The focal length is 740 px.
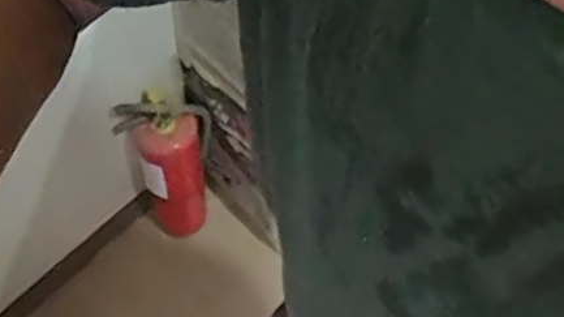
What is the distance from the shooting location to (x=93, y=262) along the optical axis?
1797mm

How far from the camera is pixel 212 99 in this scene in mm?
1501

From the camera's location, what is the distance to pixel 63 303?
1755mm

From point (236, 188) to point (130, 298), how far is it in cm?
38.1

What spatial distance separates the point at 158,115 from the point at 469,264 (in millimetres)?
1265

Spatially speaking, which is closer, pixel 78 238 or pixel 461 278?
pixel 461 278

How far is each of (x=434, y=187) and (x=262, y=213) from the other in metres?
1.501

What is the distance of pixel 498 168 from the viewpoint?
24.5cm

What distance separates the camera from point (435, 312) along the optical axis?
12.28 inches

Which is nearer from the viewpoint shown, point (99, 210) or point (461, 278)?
point (461, 278)

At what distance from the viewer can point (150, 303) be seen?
181.8 centimetres

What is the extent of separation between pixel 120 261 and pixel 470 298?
1.627 m

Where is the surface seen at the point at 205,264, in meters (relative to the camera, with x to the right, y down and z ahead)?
(-0.194, 0.266, 1.871)

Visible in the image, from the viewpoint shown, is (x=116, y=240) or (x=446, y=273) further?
(x=116, y=240)

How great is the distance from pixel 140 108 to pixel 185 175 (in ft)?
0.576

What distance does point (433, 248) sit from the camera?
0.956 feet

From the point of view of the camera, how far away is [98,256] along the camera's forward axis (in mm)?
1804

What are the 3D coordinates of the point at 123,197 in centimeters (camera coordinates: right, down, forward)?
(-37.7, 9.3, 175.6)

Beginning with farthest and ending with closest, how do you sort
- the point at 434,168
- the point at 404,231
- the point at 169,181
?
1. the point at 169,181
2. the point at 404,231
3. the point at 434,168

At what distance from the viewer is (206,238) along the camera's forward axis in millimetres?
1857

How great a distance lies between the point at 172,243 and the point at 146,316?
0.621 feet

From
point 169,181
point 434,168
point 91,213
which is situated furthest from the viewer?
point 91,213

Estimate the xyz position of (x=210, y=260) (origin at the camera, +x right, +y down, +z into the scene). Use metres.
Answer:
(-0.181, 0.257, 1.877)
